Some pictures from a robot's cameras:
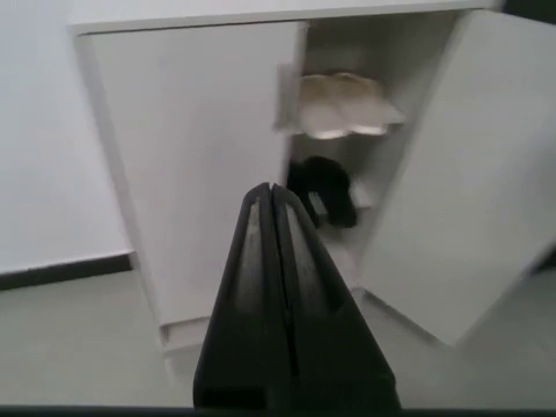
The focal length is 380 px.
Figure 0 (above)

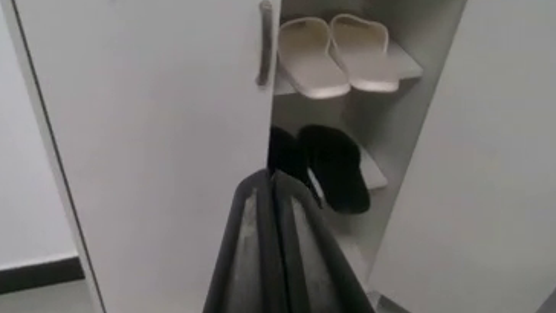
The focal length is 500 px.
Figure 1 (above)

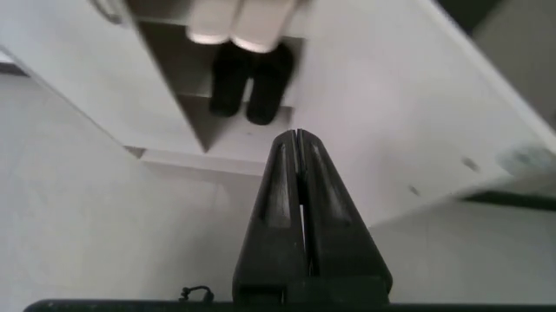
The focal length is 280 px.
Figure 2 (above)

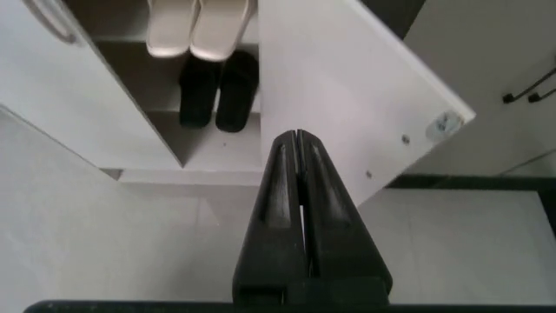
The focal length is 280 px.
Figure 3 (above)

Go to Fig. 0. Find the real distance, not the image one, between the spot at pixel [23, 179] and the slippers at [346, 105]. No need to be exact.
0.76m
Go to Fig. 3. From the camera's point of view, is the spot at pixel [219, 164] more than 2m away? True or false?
false
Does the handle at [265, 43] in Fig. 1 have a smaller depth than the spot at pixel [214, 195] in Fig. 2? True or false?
true
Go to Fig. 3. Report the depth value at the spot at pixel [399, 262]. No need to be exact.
1.01m
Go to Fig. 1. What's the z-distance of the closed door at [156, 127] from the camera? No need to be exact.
0.60m
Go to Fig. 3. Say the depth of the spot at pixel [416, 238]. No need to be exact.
1.05m
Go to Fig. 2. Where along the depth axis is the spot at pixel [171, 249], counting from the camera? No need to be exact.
1.02m
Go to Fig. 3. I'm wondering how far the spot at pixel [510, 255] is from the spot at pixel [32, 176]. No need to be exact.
1.91m
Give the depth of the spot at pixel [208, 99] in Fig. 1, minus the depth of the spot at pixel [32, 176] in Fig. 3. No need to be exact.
-0.56m
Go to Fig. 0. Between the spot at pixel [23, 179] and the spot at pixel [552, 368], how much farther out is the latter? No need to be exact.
0.30m
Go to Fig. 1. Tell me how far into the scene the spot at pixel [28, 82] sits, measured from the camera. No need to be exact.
0.50m
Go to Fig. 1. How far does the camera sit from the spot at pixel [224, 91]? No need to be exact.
0.61m
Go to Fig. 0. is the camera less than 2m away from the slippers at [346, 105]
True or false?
true
